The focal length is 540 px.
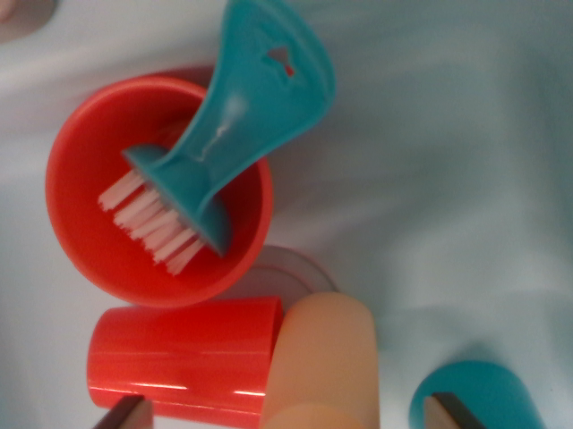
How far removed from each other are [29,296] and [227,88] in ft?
0.37

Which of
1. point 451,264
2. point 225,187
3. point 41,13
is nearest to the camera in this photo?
point 41,13

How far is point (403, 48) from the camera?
0.16 meters

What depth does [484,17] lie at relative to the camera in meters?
0.15

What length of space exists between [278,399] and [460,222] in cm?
8.5

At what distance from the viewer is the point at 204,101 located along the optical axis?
128 mm

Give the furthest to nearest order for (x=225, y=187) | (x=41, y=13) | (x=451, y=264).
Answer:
1. (x=451, y=264)
2. (x=225, y=187)
3. (x=41, y=13)

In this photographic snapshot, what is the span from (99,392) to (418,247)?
0.10 m

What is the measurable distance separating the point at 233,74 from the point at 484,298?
0.11 metres

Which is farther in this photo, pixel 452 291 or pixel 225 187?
pixel 452 291

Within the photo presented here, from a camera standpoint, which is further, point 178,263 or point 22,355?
point 22,355

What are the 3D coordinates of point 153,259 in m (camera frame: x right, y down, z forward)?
(-0.039, 0.011, 0.156)

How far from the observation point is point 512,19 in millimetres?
143

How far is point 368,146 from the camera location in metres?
0.17

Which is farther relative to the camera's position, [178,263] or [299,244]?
[299,244]

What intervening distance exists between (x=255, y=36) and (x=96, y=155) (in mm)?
65

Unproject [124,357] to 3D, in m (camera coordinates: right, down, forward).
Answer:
(-0.047, 0.039, 0.155)

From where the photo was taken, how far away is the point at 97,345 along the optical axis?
0.16 m

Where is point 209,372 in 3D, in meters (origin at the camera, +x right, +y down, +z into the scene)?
(-0.022, 0.041, 0.149)

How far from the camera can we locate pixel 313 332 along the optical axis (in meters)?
0.14

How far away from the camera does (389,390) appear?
18.4 cm

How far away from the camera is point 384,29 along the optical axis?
147 millimetres

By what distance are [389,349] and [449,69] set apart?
0.299 feet
